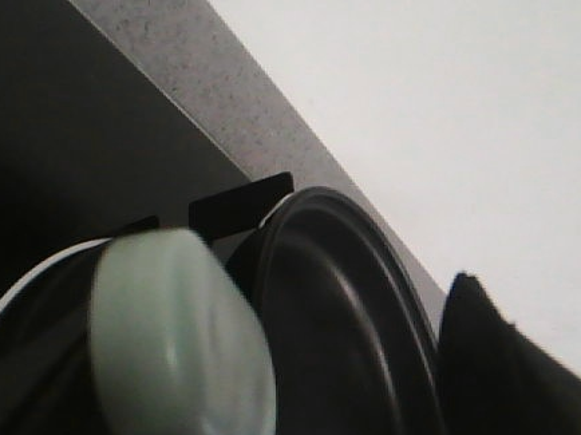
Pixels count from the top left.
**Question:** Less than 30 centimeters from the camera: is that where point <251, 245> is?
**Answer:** Yes

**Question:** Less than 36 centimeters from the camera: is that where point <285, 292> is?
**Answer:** Yes

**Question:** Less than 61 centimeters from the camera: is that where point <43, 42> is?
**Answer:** Yes

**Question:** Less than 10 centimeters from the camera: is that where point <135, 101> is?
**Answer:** No

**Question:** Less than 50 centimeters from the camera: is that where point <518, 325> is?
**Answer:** No

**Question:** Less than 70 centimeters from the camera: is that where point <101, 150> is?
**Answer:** Yes

